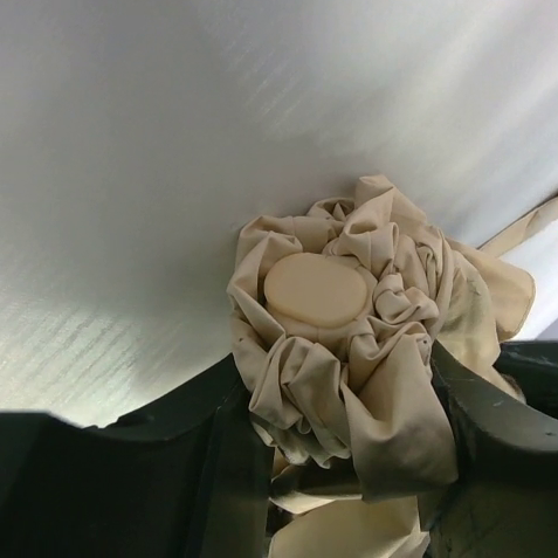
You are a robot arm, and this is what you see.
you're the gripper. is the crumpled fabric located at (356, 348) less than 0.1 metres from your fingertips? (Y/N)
Y.
